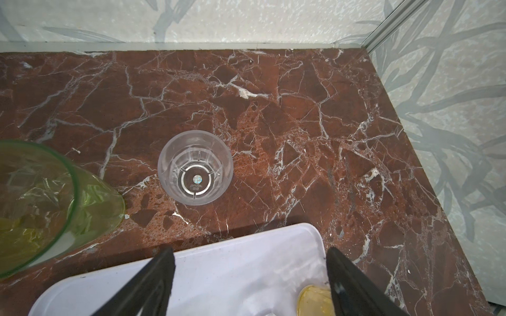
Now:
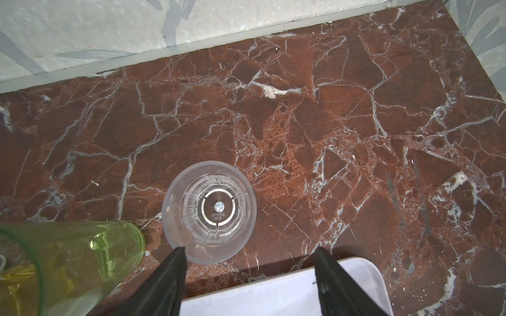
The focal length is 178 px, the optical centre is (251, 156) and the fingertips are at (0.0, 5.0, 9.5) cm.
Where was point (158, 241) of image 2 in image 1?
[138, 206]
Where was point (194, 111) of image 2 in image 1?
[179, 99]
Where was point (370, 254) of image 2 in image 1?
[314, 223]
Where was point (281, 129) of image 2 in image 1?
[251, 123]
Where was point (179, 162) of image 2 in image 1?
[162, 139]
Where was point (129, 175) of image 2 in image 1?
[113, 146]
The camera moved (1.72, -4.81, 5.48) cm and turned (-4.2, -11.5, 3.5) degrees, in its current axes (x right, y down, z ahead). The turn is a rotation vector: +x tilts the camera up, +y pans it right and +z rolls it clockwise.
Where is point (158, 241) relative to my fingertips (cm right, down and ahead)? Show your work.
In image 1: (138, 206)
Lens distortion: small
Without the rotation = (138, 206) rotated by (4.2, 11.5, -3.5) degrees = (187, 193)
Disparity in y = 193 - 241 = -48 px
Pixels from centre = 193 - 156 = 37 px
Depth = (focal length * move down - pixels from centre * move ahead) / disparity = (178 * (-4.81) - 37 * 5.48) / (-48) = (-856.18 - 202.76) / (-48) = -1058.94 / (-48) = 22.1 cm
Right of the camera ≈ -11.7 cm
Down from the camera ≈ 9.8 cm
Offset = (right, down, depth) - fingertips = (-11.7, 9.8, 22.1) - (0.0, 5.0, 9.5) = (-11.7, 4.8, 12.6) cm
Between the fingers? no
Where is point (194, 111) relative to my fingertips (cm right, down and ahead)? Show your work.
In image 1: (179, 99)
Lens distortion: small, but non-square pixels can throw off triangulation
Depth ≈ 27.3 cm
Right of the camera ≈ -8.8 cm
Down from the camera ≈ -6.6 cm
Offset = (right, down, depth) - fingertips = (-8.8, -6.6, 27.3) - (0.0, 5.0, 9.5) = (-8.8, -11.6, 17.8) cm
Between the fingers? no
